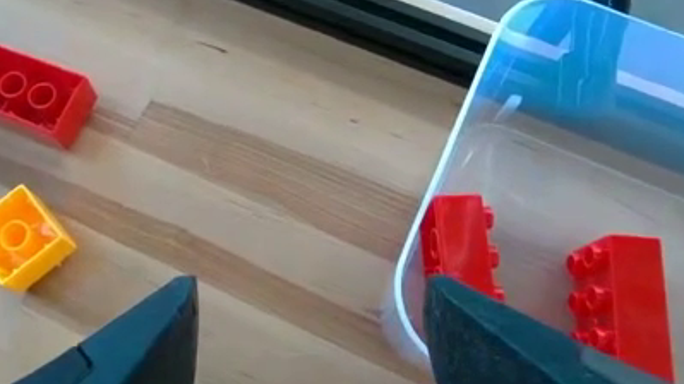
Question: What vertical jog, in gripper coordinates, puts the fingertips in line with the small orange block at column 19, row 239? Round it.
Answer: The gripper should go 4 centimeters down.

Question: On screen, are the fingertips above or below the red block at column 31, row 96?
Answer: In the picture, the fingertips are below the red block at column 31, row 96.

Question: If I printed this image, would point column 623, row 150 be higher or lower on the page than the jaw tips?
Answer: In the image, point column 623, row 150 appears higher than the jaw tips.

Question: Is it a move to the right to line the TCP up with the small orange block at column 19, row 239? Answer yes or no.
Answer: no

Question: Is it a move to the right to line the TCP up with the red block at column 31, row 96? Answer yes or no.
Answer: no

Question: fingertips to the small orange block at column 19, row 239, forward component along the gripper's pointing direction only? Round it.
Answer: Looks like 12 centimeters.

